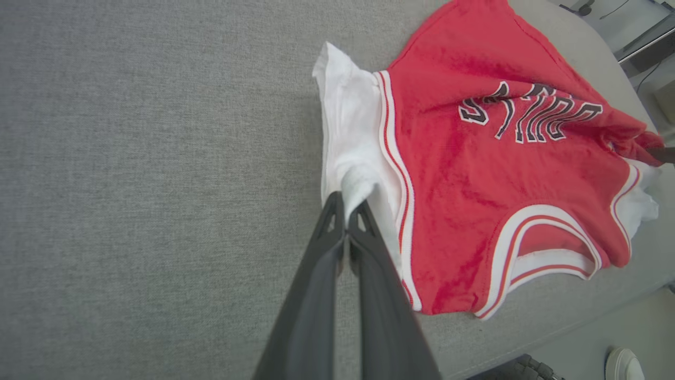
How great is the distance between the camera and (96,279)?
12.1cm

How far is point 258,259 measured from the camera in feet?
0.482

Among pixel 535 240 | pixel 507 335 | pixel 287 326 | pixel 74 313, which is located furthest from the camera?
pixel 535 240

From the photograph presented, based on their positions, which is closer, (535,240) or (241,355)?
(241,355)

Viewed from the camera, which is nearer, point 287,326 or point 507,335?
point 287,326

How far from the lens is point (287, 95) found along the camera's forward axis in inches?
6.99

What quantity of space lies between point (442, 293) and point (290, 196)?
11.9 centimetres

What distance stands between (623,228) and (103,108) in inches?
17.92

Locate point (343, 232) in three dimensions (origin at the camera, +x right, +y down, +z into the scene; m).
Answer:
(0.002, 0.016, 0.080)

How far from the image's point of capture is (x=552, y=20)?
1.280 feet

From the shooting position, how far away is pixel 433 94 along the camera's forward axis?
0.202 meters

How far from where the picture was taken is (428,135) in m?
0.204

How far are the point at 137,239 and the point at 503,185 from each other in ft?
0.852

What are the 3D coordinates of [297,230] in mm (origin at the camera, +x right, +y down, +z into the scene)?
(-24, 30, 157)

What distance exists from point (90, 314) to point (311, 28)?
0.226 meters

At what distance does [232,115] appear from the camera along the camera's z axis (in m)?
0.162

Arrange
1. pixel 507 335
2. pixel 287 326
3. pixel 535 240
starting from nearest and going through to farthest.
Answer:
pixel 287 326 → pixel 507 335 → pixel 535 240

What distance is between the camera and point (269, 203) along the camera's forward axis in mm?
156

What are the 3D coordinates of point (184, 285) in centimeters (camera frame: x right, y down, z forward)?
(-7.9, 5.5, 13.3)

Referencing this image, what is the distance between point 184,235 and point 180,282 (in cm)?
2.4

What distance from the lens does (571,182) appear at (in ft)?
0.816

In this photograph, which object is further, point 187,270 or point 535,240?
point 535,240

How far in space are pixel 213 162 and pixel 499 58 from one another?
27.8 cm
